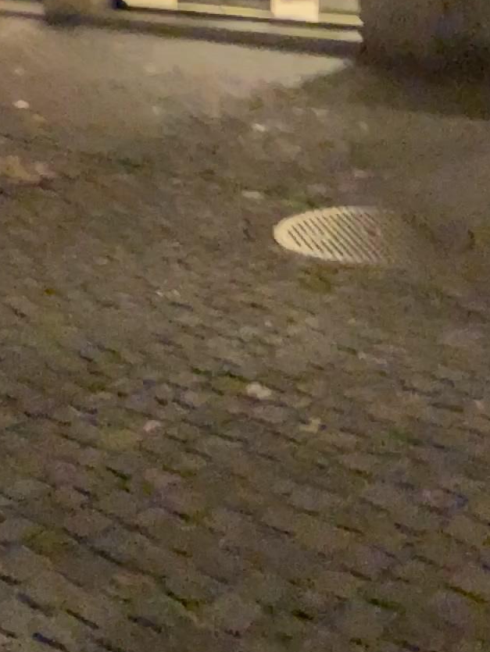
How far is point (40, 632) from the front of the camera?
2199 mm

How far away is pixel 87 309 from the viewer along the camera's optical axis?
376 cm

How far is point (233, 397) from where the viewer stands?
311 centimetres

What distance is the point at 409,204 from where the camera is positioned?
4895 millimetres

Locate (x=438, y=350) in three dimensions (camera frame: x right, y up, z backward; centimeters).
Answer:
(53, -7, -342)

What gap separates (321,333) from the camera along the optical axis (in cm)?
355

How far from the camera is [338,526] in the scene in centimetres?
250

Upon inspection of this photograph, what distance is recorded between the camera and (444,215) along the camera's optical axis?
4737 mm

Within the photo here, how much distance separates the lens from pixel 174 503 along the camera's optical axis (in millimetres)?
2608

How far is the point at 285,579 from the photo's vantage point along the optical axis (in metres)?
2.33
